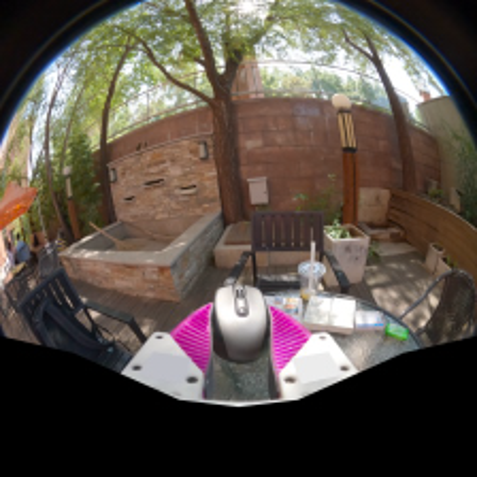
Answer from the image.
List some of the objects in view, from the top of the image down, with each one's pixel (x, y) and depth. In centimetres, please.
1. lamp post: [341, 103]; 146.2 cm
2. black chair: [292, 231]; 119.3 cm
3. white planter: [352, 252]; 154.5 cm
4. clear plastic cup: [309, 277]; 53.5 cm
5. white book: [322, 314]; 46.0 cm

